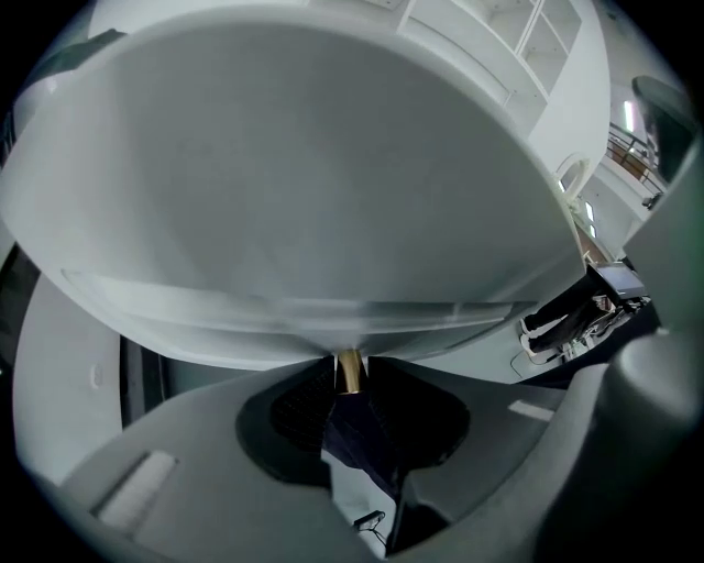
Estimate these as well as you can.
Q1. Find a gold knob. Give the pixel, then the depth in mm. It may not be in the frame, in which case answer "NOT_FOUND".
A1. [349, 371], 93 mm

Q2. Find the distance between the spot at pixel [453, 379] and the camera.
A2. Roughly 53 mm.

